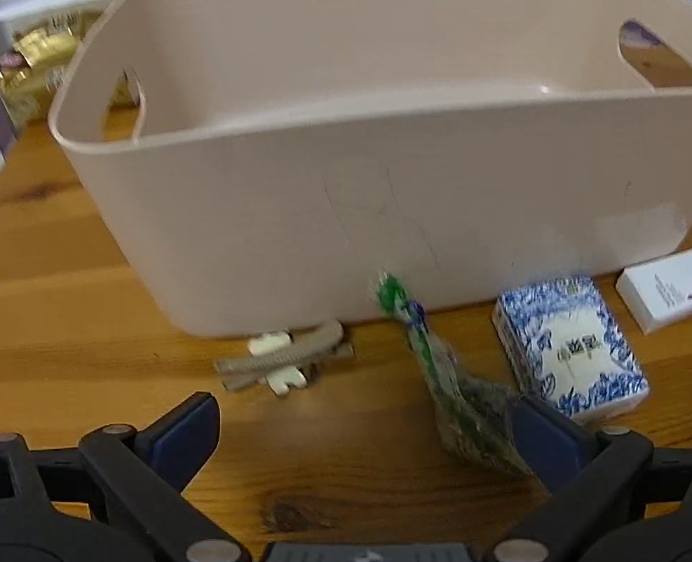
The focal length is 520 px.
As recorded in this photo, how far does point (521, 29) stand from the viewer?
31.1 cm

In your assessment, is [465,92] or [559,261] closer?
[559,261]

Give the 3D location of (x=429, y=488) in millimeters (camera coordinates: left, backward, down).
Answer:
(-30, -182, 77)

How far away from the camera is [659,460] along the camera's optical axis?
8.2cm

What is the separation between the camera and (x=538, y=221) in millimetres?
179

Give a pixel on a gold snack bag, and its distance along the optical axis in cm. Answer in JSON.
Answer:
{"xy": [38, 71], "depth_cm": 35.0}

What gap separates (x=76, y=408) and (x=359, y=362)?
13.1cm

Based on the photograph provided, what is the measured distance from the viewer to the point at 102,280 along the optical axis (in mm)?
259

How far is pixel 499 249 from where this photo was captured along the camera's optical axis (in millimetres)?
189

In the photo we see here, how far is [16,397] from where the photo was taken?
21.6 cm

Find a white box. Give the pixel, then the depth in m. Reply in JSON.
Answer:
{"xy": [676, 289], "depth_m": 0.212}

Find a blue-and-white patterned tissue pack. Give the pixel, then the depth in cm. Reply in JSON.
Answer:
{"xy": [571, 348], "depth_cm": 18.9}

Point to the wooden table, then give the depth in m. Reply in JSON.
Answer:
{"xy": [52, 324], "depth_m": 0.243}

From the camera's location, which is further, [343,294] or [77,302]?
[77,302]

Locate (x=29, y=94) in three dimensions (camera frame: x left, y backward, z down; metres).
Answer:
(0.263, -0.355, -0.151)

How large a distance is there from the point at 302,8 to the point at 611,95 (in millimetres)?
215

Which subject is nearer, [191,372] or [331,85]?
[191,372]

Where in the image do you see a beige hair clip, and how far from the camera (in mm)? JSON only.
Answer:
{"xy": [284, 359], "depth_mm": 210}

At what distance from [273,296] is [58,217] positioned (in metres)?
0.192

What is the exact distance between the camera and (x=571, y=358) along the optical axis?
18.7 centimetres

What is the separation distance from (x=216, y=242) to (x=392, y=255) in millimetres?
61

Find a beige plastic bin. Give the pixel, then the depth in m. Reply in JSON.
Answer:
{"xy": [403, 155], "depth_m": 0.144}

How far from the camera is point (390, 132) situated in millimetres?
137
